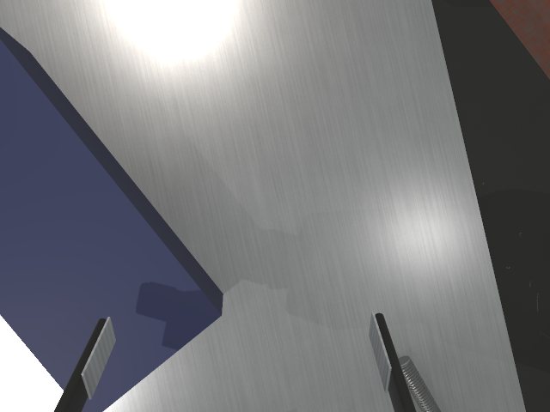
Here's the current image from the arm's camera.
Please verify whether the lens is less than 46 cm from the bolt located at (418, 386). (Y/N)
Y
From where this photo was taken, how far away is the block located at (85, 243)?
15.0 cm
Say which is more distant from the camera: the spot at (2, 264) or the spot at (428, 246).
The spot at (428, 246)
